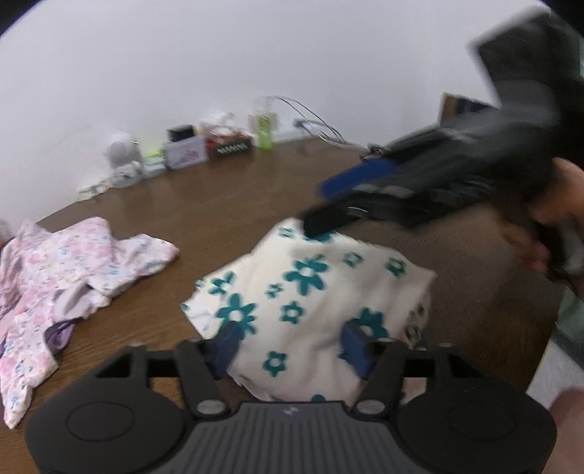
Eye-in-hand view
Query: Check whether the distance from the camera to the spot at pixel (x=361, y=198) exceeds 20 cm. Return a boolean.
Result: False
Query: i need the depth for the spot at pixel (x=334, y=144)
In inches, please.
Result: Approximately 26.2 in
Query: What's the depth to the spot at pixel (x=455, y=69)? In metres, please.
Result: Approximately 0.761 m
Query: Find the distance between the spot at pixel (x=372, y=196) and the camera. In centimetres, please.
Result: Approximately 12.3 cm
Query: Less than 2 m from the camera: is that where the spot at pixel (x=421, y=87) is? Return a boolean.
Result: True
